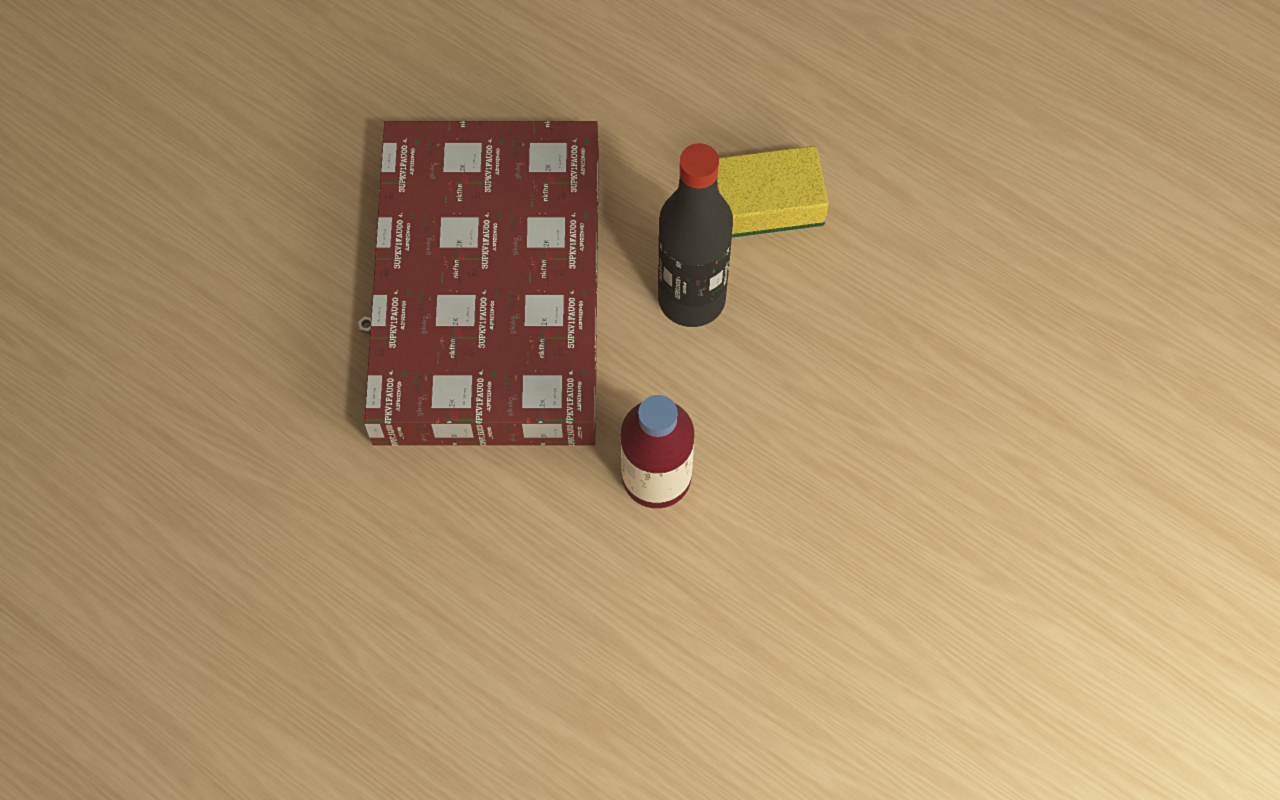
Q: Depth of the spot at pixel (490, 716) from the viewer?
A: 4.8 ft
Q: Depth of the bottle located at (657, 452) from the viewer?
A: 4.7 ft
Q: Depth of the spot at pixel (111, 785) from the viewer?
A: 4.7 ft
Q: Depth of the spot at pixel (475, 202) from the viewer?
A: 5.2 ft
